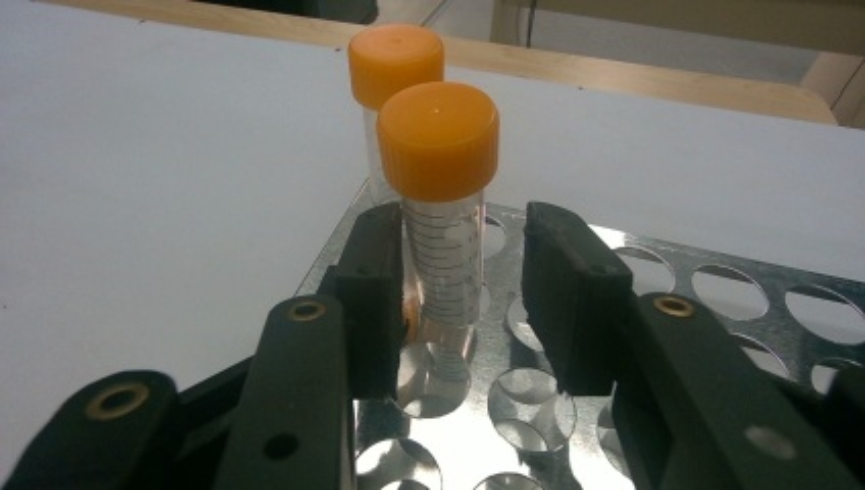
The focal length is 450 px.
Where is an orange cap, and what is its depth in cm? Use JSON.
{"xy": [437, 127], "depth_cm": 7.1}
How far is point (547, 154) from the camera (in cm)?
28.0
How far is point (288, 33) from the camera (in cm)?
44.2
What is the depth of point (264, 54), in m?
0.369
